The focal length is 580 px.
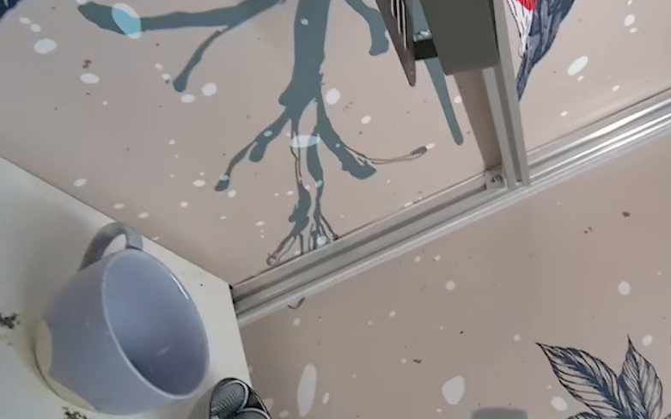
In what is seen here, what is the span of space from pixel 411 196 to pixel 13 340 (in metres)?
0.47

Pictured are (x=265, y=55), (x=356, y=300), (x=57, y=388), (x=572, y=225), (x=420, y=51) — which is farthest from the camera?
(x=356, y=300)

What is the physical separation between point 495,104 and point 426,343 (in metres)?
0.31

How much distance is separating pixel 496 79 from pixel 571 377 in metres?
0.34

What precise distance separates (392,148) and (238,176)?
172mm

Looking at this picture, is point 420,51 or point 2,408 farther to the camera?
point 2,408

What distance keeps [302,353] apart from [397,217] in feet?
0.71

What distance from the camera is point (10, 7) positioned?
49.2 cm

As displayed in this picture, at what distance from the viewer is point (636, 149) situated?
2.424 feet

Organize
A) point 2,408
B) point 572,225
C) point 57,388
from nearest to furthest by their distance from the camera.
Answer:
1. point 2,408
2. point 57,388
3. point 572,225

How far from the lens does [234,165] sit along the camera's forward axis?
0.67 meters

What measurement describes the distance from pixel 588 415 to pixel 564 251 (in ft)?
0.67

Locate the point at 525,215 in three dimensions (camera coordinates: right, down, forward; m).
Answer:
(0.259, 0.006, 0.765)

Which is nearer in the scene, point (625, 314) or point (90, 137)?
point (90, 137)

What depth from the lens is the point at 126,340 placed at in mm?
539

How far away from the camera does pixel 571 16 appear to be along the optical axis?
0.60 m

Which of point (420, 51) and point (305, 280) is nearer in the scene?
point (420, 51)

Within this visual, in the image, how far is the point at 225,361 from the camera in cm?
72.0

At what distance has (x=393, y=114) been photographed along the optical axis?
2.175 feet

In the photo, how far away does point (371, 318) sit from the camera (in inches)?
31.47

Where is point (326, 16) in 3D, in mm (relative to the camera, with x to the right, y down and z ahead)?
(0, -152, 549)

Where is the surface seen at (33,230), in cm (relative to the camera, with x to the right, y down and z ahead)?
(-23.1, 2.2, 55.4)

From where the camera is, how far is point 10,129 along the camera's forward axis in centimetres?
56.9
